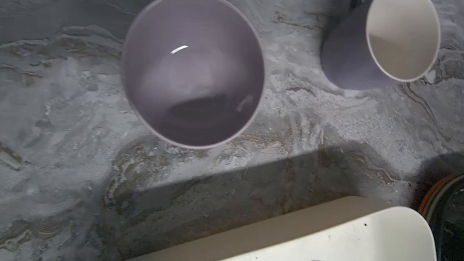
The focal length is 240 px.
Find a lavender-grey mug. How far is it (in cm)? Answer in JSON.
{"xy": [355, 54], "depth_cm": 24.0}
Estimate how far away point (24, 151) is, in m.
0.237
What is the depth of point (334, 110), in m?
0.313
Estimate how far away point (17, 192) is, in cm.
23.6
